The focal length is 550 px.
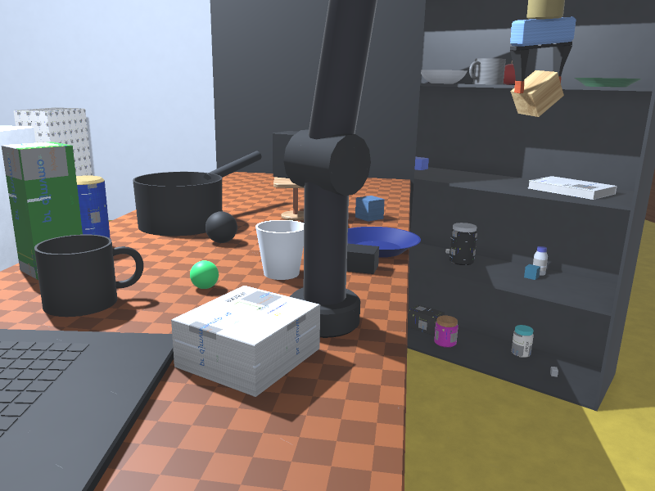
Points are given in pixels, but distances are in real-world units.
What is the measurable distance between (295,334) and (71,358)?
225 millimetres

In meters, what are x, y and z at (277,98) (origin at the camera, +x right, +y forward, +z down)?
(-0.154, 1.672, -0.450)

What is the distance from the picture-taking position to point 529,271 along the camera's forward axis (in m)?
1.79

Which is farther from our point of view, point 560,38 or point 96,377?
point 560,38

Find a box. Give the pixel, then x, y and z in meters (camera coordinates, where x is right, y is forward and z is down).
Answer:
[41, 196], at (-0.402, 0.768, -0.069)

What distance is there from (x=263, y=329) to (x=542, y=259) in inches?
59.28

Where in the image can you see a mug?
[80, 274]

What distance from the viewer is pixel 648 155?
146.1 centimetres

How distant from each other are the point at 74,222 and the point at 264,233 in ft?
0.94

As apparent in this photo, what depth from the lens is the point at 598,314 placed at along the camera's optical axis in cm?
182.2

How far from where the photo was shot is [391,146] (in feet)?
5.45

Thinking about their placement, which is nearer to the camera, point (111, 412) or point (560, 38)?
point (111, 412)

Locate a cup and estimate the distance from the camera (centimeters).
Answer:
(281, 248), 79.0 centimeters

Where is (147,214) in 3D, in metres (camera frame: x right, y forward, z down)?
(-0.337, 1.025, -0.058)

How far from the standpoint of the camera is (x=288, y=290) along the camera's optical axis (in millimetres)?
773

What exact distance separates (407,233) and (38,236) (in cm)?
60.0

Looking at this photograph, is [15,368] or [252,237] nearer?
[15,368]

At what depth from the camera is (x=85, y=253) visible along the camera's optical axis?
2.163ft

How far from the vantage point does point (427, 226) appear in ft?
7.01

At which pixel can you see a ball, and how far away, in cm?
(221, 227), 95.6 cm

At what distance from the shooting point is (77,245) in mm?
733
